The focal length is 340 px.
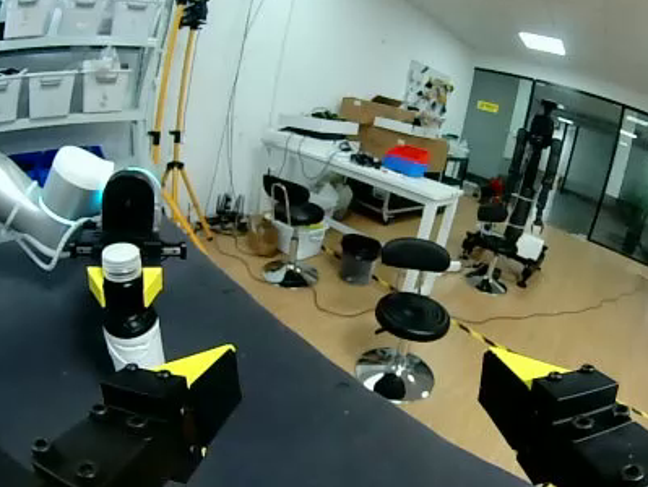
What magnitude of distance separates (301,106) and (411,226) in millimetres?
1601

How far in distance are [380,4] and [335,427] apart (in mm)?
3795

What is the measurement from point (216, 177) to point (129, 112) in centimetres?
108.8

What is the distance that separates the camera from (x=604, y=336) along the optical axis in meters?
1.777

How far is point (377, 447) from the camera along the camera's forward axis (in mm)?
343

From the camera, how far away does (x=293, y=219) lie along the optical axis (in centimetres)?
191.6

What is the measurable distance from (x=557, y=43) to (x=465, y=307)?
3321 mm

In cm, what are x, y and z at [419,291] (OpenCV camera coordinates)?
(59.9, 30.3, 208.2)

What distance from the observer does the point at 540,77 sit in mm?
3954

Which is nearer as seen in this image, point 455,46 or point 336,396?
point 336,396

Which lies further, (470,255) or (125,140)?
(470,255)

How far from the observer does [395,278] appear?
91.78 inches

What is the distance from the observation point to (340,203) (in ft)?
10.412

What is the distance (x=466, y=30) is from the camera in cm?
358.8

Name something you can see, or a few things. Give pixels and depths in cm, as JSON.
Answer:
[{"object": "bottle", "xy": [130, 315], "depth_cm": 28.9}]

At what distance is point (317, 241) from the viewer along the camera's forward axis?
2413 millimetres

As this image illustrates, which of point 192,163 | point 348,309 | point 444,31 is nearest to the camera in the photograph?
point 348,309

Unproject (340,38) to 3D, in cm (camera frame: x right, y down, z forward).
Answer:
(10.4, -194.8, 283.5)
